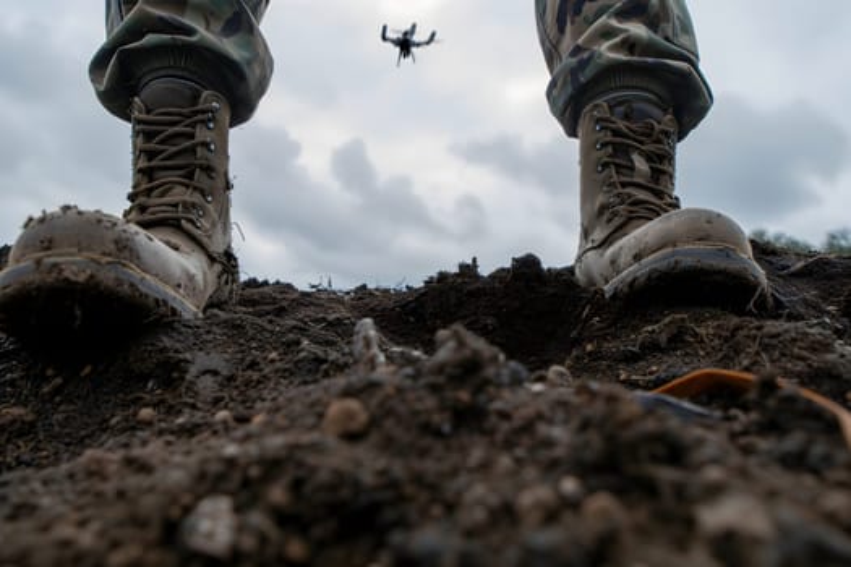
Give your best guess for how wide the muddy combat boot at (650, 213) is. [m] Answer in a sentence. The span of the muddy combat boot at (650, 213) from edge to edge is 0.109 m.
I'd like to know the width of the worn leather boot upper at (185, 183). [m] Answer in a sentence. The worn leather boot upper at (185, 183) is approximately 0.089 m in width.
What's the depth of the muddy combat boot at (650, 213) in this frame (m)? Answer in a sentence. The depth at the muddy combat boot at (650, 213) is 1.093 m.
